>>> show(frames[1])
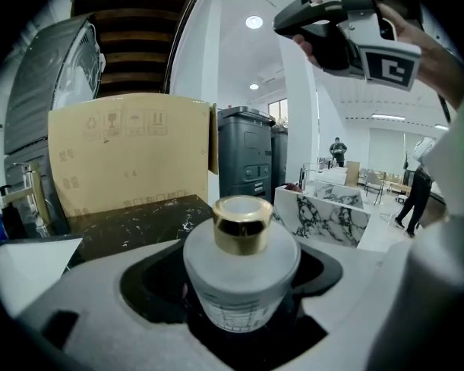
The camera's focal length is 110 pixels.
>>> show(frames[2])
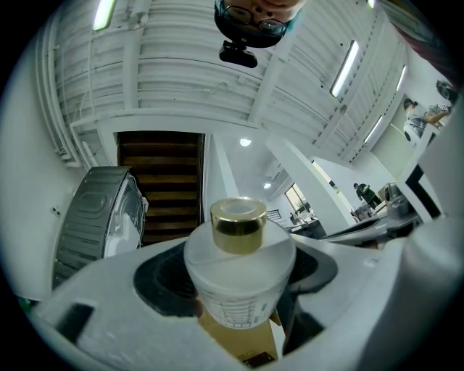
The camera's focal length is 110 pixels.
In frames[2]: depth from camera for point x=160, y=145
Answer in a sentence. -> It's 1320 mm away.
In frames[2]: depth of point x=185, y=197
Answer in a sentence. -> The depth is 1793 mm.
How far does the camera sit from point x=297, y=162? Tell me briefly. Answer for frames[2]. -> 1083 mm, roughly.
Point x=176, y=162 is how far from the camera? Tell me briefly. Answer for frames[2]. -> Estimated at 1523 mm.
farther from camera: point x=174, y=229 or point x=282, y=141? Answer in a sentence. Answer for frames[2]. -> Point x=174, y=229 is farther.
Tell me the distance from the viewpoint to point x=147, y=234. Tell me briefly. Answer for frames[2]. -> Depth: 1668 mm.
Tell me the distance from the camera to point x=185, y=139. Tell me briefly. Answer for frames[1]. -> About 319 mm.
